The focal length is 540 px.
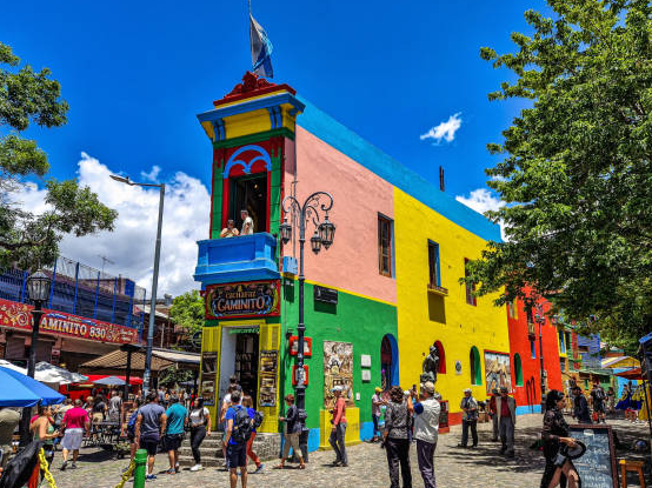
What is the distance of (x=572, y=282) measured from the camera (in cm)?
1225

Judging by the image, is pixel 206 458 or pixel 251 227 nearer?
pixel 206 458

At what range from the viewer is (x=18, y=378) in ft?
22.0

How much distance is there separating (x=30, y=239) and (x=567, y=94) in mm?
13738

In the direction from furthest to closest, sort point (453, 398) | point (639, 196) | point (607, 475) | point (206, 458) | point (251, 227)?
point (453, 398)
point (251, 227)
point (206, 458)
point (639, 196)
point (607, 475)

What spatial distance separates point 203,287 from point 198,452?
16.1 ft

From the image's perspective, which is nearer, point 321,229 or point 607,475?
point 607,475

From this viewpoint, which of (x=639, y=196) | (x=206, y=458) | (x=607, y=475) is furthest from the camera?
(x=206, y=458)

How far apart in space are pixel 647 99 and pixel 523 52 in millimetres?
6177

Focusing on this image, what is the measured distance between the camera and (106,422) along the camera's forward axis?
15.3 m

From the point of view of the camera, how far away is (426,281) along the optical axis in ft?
71.3

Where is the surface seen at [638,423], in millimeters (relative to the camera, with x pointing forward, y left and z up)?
(24630, -14250, -8207)

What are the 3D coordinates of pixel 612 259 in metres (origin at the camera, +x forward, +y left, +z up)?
(10.33, -5.51, -0.29)

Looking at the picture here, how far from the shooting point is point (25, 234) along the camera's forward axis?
1423 cm

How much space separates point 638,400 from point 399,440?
26.0 m

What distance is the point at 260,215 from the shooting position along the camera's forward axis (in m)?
17.0

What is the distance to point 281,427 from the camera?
44.9ft

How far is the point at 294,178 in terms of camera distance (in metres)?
15.6

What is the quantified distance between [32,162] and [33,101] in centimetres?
145

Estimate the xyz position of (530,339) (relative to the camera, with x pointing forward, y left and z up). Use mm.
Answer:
(32038, -12132, -5658)

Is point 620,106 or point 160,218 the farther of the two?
point 160,218

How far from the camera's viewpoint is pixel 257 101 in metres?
15.5

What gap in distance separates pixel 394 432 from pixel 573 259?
5541 millimetres
